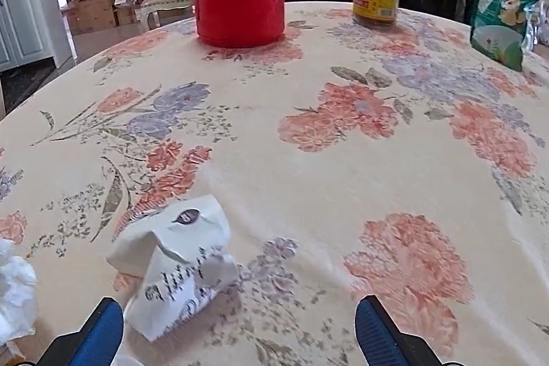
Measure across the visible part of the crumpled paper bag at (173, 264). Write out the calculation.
Actual size: about 5.8 cm
Opposite edges: (148, 216), (198, 312)
Apparent size = sqrt((198 - 148)^2 + (312 - 216)^2) = 108 px
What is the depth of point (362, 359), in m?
0.17
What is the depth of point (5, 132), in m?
0.36
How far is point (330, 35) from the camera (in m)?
0.50
